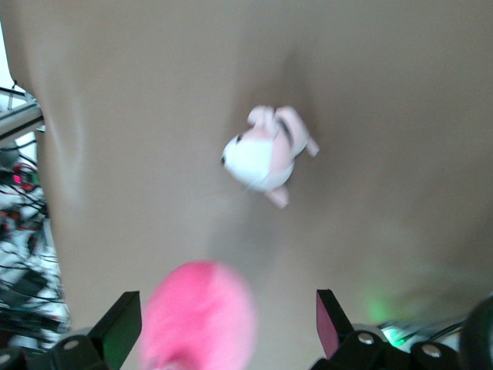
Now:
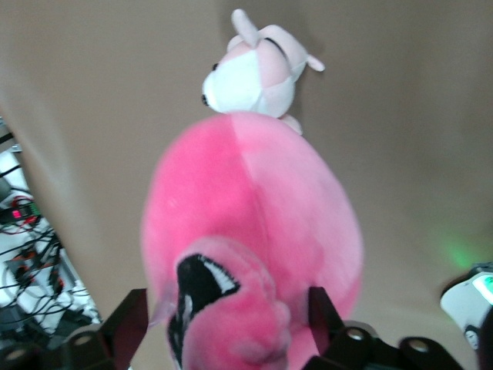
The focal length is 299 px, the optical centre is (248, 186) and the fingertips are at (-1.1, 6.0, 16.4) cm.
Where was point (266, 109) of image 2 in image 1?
[267, 185]
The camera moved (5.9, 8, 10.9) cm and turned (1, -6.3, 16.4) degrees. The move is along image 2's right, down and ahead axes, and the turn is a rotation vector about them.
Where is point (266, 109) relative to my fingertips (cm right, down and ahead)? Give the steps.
Same point in image 1: (267, 185)
Lens distortion: small
Without the rotation = (267, 185) rotated by (-1, 6.3, -16.4) degrees = (300, 180)
Disparity in y = 180 - 109 = 71 px
Pixels from centre = 180 - 186 = -6 px
Depth = (focal length * move down - pixels from centre * move ahead) / disparity = (299 * 8 - (-6) * 10.9) / 71 = (2392 - (-65.4)) / 71 = 2457.4 / 71 = 34.6 cm
Right of the camera = (x - centre x) * depth / focal length = (266 - 248) * 34.6 / 299 = 2.1 cm
Down from the camera = (y - centre y) * depth / focal length = (109 - 186) * 34.6 / 299 = -8.9 cm
From the fingertips = (right, down, depth) - fingertips = (2.1, -8.9, 34.6) - (-1.1, 6.0, 16.4) = (3.2, -14.9, 18.2) cm
If I closed now, would that point be between the fingertips? no
